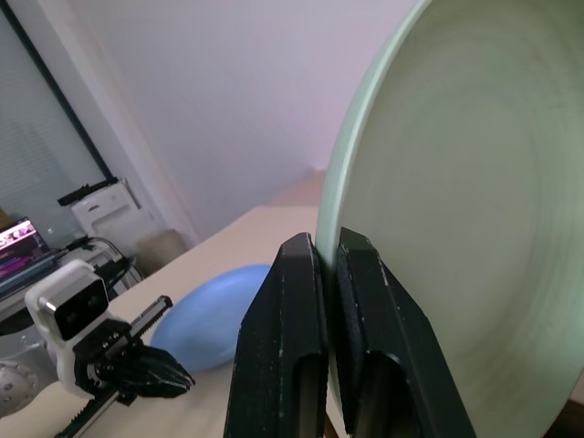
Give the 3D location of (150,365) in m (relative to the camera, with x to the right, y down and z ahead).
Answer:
(-0.100, 0.107, 0.259)

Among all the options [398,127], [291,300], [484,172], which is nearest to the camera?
[291,300]

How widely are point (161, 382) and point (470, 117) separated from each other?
244mm

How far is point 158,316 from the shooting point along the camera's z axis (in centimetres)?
31.1

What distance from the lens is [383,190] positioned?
11.1 centimetres

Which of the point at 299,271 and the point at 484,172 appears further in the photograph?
the point at 484,172

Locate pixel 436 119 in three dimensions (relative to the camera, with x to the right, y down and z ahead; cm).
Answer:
(5.1, -3.3, 12.1)

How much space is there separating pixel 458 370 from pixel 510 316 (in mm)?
45

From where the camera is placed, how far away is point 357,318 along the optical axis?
0.064 meters

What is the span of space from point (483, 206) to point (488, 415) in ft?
0.280

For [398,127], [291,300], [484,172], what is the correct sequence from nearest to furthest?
[291,300]
[398,127]
[484,172]

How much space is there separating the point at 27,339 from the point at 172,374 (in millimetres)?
158

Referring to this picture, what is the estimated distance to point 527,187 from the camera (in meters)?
0.160

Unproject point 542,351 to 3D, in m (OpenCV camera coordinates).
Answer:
(0.120, 0.063, 0.167)

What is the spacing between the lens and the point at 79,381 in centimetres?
27.6

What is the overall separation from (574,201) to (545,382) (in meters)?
0.085

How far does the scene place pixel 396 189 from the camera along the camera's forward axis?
0.378 ft

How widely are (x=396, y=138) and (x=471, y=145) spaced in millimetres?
43

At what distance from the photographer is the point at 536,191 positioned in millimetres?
164

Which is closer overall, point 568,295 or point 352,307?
point 352,307

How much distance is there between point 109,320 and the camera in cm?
28.7

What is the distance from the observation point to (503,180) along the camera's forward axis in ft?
0.492

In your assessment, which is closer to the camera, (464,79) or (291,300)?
(291,300)
